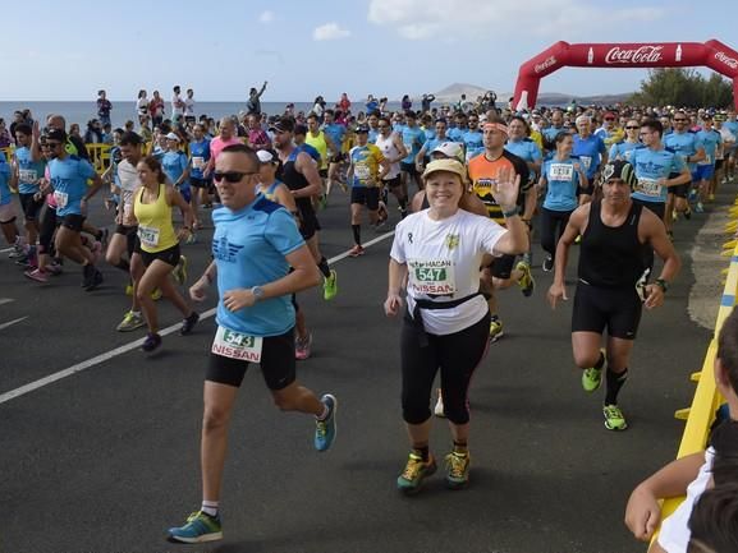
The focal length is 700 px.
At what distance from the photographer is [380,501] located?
4.05 m

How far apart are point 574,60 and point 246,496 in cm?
2622

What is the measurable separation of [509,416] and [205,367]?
8.93ft

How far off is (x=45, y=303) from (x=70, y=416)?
143 inches

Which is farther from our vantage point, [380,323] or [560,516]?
[380,323]

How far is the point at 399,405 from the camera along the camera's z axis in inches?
212

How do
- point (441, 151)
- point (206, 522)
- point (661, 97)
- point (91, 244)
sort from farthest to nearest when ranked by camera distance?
1. point (661, 97)
2. point (91, 244)
3. point (441, 151)
4. point (206, 522)

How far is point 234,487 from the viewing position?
167 inches

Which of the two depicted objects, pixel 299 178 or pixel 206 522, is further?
pixel 299 178

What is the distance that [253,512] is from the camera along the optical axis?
13.0 feet

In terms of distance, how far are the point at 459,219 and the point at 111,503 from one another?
2571 millimetres

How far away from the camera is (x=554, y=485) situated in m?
4.20

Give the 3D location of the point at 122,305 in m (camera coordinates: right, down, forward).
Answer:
(-2.89, 0.34, 8.22)

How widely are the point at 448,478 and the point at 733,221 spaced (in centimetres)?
1152

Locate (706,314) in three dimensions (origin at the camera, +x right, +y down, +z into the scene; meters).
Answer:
(3.77, 0.43, 7.79)

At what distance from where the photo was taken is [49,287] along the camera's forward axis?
29.8 ft

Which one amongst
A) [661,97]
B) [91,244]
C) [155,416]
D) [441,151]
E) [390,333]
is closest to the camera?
[441,151]

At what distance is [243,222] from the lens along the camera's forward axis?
12.4 feet

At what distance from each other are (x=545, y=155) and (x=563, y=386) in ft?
30.0

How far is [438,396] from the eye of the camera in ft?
18.1

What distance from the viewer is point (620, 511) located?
12.9ft

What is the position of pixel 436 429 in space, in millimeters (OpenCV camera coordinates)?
(484, 1096, 4997)

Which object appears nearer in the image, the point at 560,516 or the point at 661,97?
the point at 560,516
